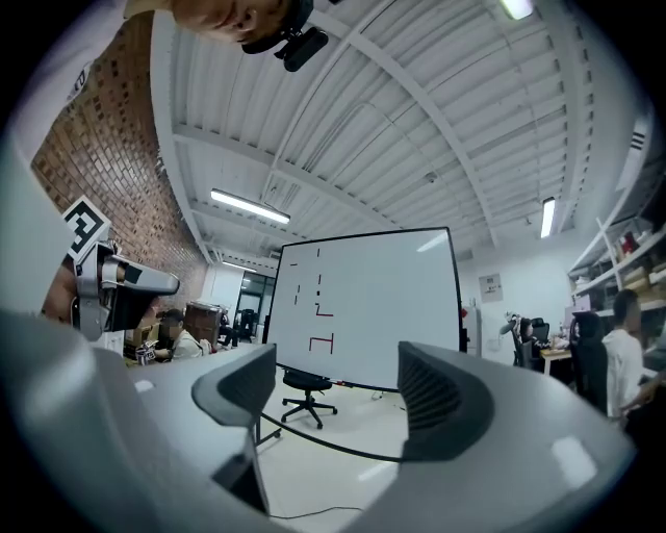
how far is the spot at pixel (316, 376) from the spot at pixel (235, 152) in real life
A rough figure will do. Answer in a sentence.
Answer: The estimated distance from the spot at pixel (316, 376) to the spot at pixel (235, 152) is 89 inches.
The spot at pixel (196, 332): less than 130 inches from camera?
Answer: Yes
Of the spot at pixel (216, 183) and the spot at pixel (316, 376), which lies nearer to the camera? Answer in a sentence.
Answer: When the spot at pixel (216, 183) and the spot at pixel (316, 376) are compared by distance to the camera, the closer is the spot at pixel (316, 376).
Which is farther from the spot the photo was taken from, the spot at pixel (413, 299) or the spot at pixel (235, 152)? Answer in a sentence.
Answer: Comparing the spot at pixel (413, 299) with the spot at pixel (235, 152), the object at greater depth is the spot at pixel (235, 152).
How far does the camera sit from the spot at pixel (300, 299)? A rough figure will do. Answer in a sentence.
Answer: From where the picture was taken, the spot at pixel (300, 299) is about 40 inches away.
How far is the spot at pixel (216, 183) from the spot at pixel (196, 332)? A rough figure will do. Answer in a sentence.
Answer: A string stretched from the spot at pixel (216, 183) to the spot at pixel (196, 332) would measure 90 inches.
